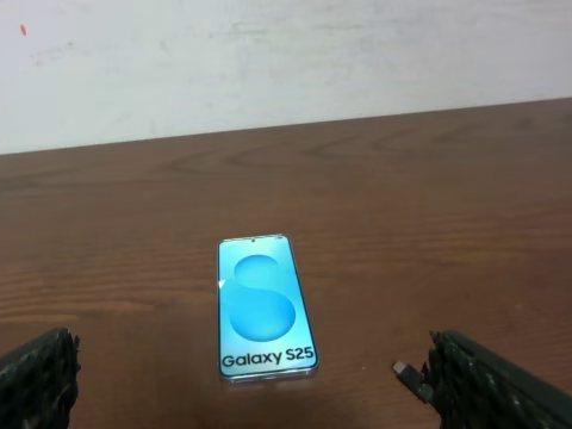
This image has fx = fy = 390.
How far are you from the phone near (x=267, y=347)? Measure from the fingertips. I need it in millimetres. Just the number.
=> 190
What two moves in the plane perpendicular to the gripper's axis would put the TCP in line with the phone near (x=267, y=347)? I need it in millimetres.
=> 12 right; 133 down
